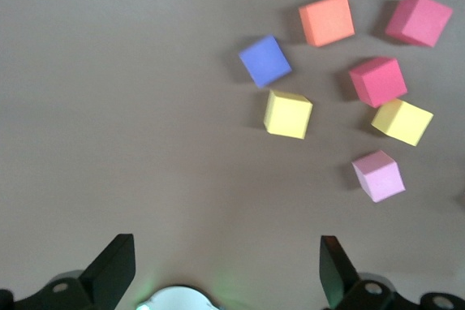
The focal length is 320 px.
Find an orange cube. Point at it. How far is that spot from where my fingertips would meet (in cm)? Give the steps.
Where the fingertips would meet: pixel (227, 253), depth ≈ 16.4 cm
Orange cube: pixel (325, 19), depth ≈ 47.6 cm
Forward = object depth - fingertip depth = 47.6 - 16.4 = 31.2 cm
Right of the fingertips ≈ 13.0 cm
Down from the fingertips ≈ -23.6 cm
Straight-line distance = sqrt(forward^2 + right^2 + down^2) = sqrt(31.2^2 + 13.0^2 + (-23.6)^2) = 41.2 cm
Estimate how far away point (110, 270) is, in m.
0.125
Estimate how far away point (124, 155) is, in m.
0.593
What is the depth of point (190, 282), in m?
0.694
